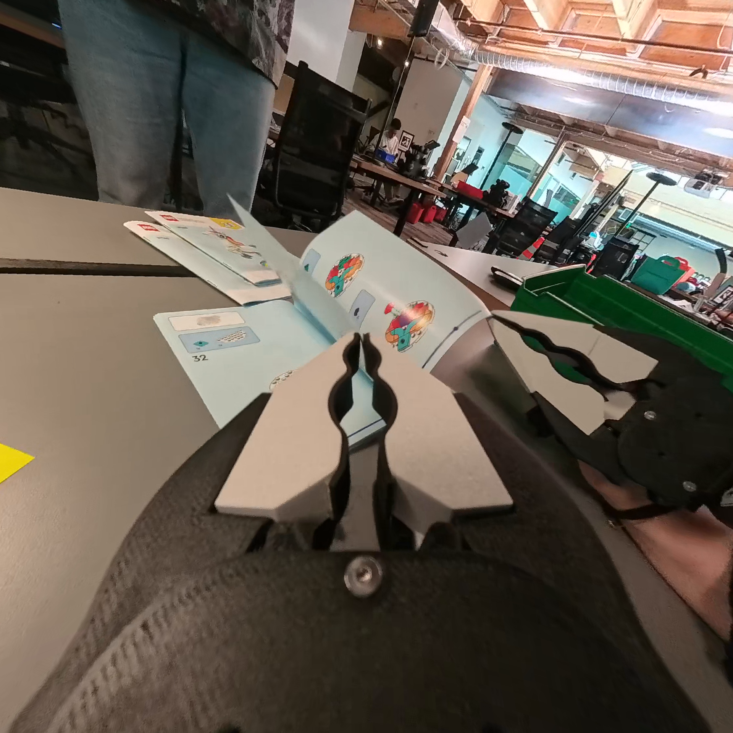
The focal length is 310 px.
Question: How big is the depth gap between the point at (495,373) and the point at (175,273) in centimeters?
Answer: 7.9 centimetres more distance.

Question: Which is nearer in depth, the point at (376,715) or the point at (220,66)?
Answer: the point at (376,715)

Question: distance from camera to the point at (55,116) in centimeters?
Answer: Its depth is about 198.8 centimetres.

Question: Camera-to-point at (542,370) range in centimeters?
Answer: It's roughly 21.1 centimetres from the lens.

Question: Looking at this photo, what's the depth of the point at (177,376) in centimeters?
Answer: 20.4 centimetres.

